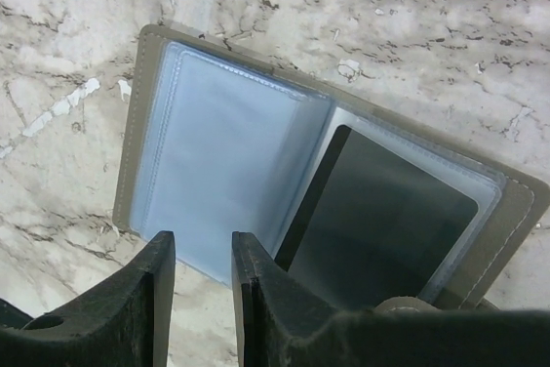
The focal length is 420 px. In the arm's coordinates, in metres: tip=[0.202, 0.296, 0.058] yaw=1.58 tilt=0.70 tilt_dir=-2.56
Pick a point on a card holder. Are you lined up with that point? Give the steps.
Card holder: pixel (233, 123)
Going straight down, the gripper lands at: (239, 208)
Gap right in the image ≈ -0.002 m
Gap up in the image ≈ 0.036 m
Image right, in the arm's axes = (cos(yaw), sin(yaw)) = (cos(1.58), sin(1.58)) = (-0.009, 1.000)
Image up, in the arm's axes = (-sin(yaw), cos(yaw)) = (-1.000, -0.009)
Move = gap right × image right + gap up × image up = -0.002 × (-0.009, 1.000) + 0.036 × (-1.000, -0.009) = (-0.036, -0.002) m
Target = tip + move = (0.202, 0.296) + (-0.036, -0.002) = (0.166, 0.294) m
Distance to move = √((-0.036)² + (-0.002)²) = 0.036 m
Lined up (within 0.02 m)? 0.036 ≥ 0.02, so no
